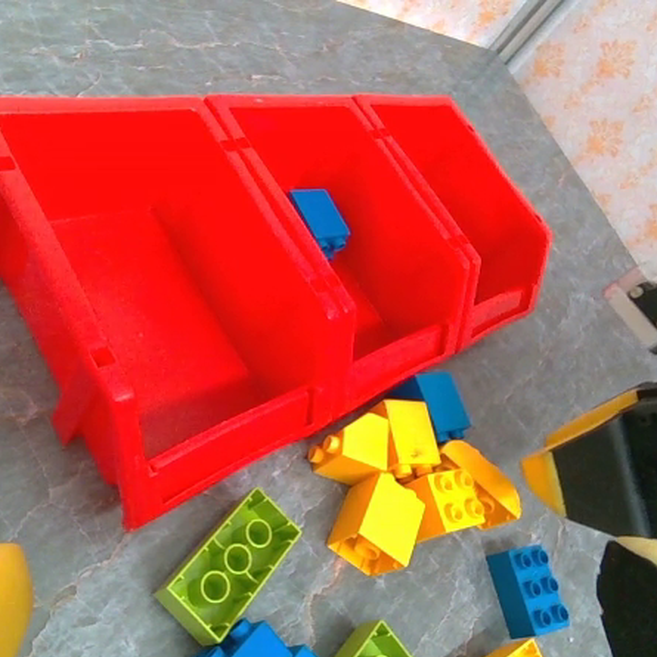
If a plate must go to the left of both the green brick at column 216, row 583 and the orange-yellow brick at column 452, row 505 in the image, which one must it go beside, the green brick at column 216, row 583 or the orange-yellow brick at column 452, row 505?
the green brick
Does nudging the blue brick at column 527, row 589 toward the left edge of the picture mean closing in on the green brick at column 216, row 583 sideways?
yes
